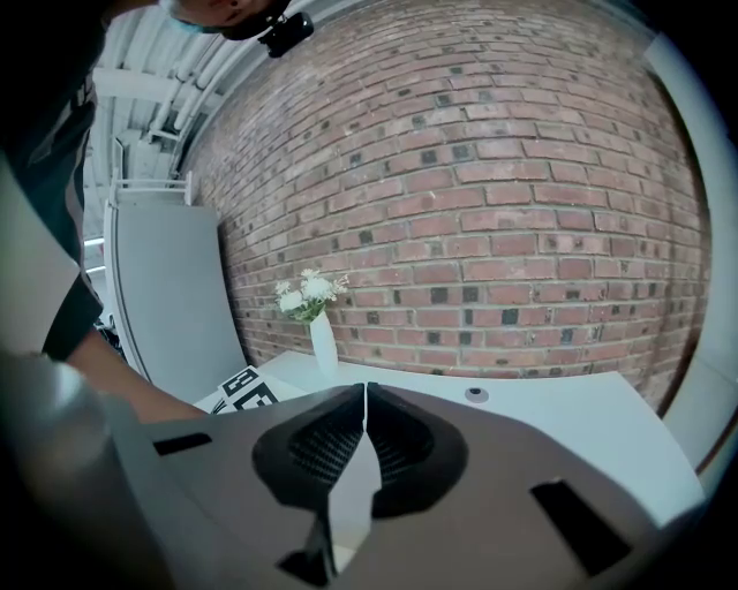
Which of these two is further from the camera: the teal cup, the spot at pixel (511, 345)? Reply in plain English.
There isn't a teal cup in this view.
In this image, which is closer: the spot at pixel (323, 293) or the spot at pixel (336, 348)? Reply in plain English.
the spot at pixel (323, 293)
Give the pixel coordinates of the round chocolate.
This image doesn't seem to have a round chocolate in it.
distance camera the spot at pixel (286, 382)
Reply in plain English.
19.8 inches or so.
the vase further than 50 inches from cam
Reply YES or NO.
NO
